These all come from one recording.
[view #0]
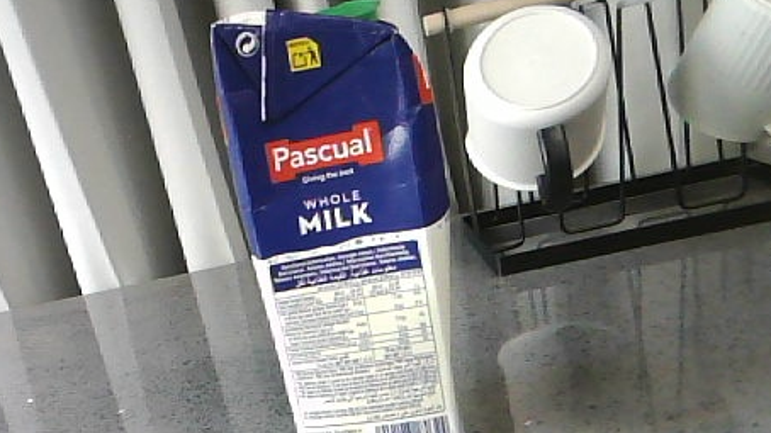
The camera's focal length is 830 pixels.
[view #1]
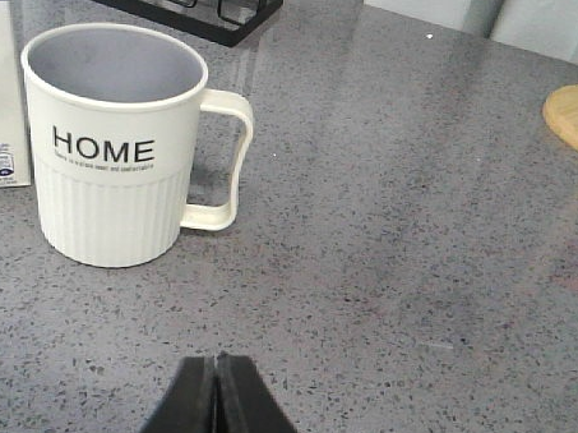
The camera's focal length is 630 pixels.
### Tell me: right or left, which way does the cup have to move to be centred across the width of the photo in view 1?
Right.

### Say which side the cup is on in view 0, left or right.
Right.

